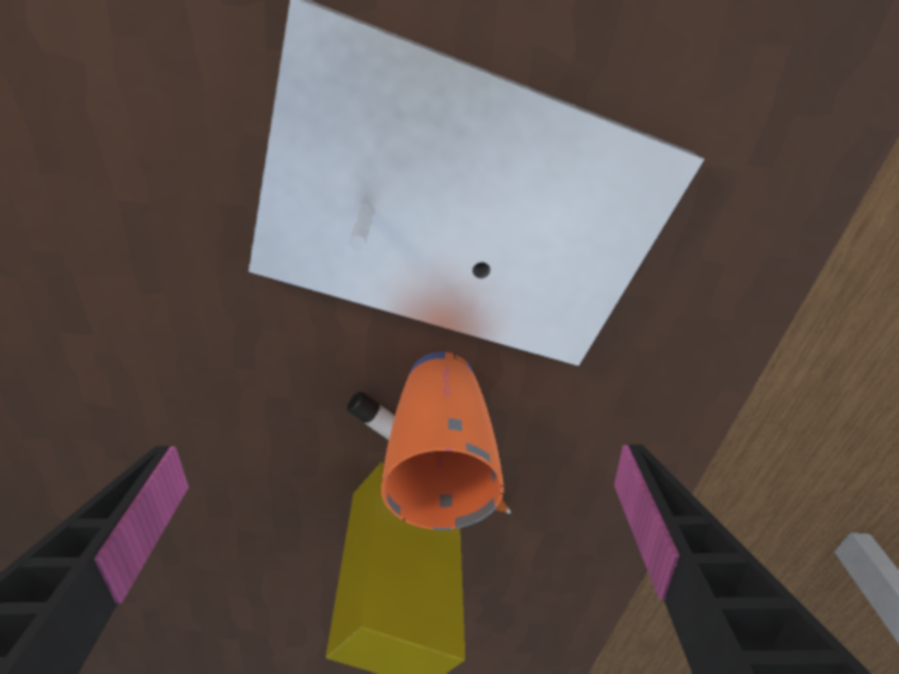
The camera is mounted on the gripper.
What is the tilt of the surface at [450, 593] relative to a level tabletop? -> about 90 degrees
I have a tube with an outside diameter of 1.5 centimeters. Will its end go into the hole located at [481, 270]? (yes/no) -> no
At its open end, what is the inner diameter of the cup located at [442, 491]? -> about 5.0 centimeters
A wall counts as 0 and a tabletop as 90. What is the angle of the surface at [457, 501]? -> about 3 degrees
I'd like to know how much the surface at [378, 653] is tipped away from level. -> about 0 degrees
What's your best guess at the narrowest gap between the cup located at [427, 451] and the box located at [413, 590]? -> about 5.1 centimeters
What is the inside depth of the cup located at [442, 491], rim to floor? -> about 7.7 centimeters
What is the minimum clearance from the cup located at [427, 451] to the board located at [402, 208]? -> about 1.9 centimeters
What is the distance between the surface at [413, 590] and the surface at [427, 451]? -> about 10.8 centimeters
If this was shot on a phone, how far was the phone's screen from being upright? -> about 56 degrees
